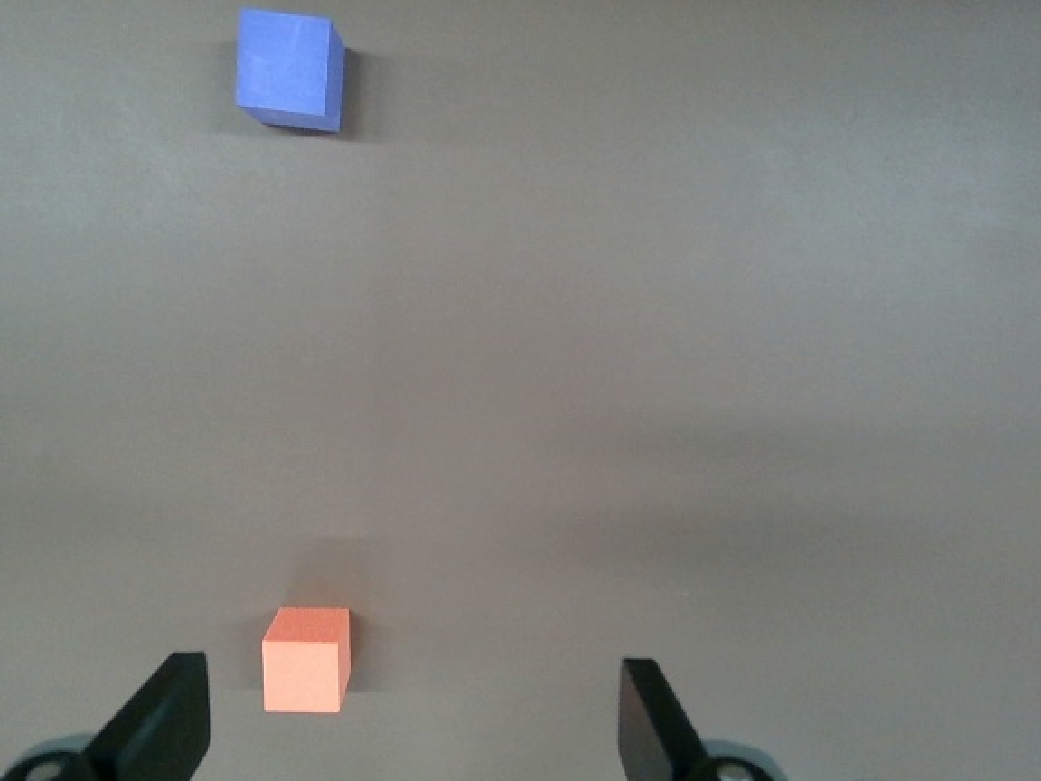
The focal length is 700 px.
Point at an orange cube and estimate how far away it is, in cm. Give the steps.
Location: (306, 658)
Opposite edges: (306, 608), (306, 713)
Apparent size = 713 − 608 = 105 px
Physical size ≈ 8.4 cm
Distance = focal length × physical size ÷ apparent size = 700 × 8.4 ÷ 105 = 56.0 cm
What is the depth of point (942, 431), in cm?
58.1
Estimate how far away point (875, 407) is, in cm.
57.6
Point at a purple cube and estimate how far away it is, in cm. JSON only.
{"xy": [288, 69], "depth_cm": 46.1}
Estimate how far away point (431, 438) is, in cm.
57.5
